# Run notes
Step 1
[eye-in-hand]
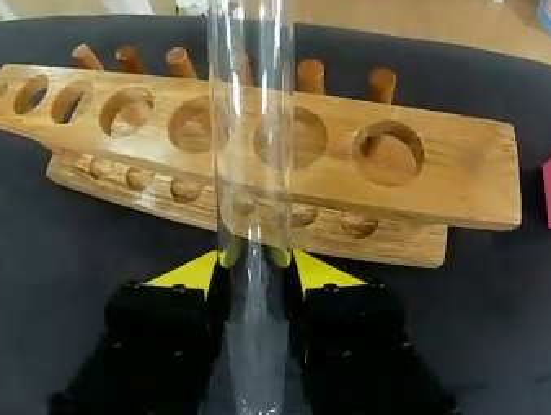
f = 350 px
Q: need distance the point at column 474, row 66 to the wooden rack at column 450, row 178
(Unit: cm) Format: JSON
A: {"result_cm": 16.0}
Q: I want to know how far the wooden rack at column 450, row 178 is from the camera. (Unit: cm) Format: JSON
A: {"result_cm": 9.0}
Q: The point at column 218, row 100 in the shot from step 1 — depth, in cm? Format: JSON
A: {"result_cm": 8.3}
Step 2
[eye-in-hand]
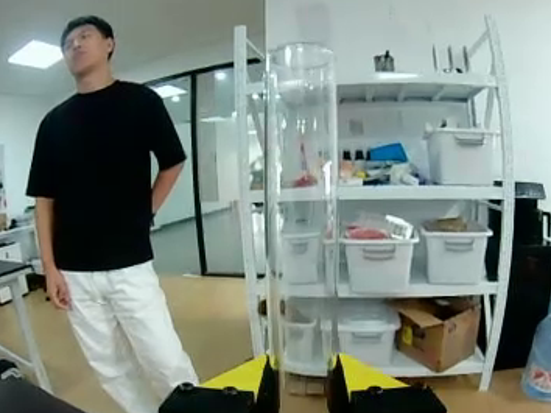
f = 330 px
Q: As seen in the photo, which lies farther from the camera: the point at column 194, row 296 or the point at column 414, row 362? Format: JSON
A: {"result": "point at column 194, row 296"}
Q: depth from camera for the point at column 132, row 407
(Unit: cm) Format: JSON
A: {"result_cm": 108.4}
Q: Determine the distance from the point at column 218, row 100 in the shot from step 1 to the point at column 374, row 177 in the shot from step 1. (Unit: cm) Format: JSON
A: {"result_cm": 4.9}
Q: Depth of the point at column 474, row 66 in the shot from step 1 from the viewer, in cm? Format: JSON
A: {"result_cm": 19.3}
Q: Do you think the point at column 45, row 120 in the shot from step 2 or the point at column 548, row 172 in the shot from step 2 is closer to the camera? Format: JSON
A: {"result": "point at column 45, row 120 in the shot from step 2"}
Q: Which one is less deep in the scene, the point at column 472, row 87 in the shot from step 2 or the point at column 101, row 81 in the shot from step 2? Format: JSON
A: {"result": "point at column 101, row 81 in the shot from step 2"}
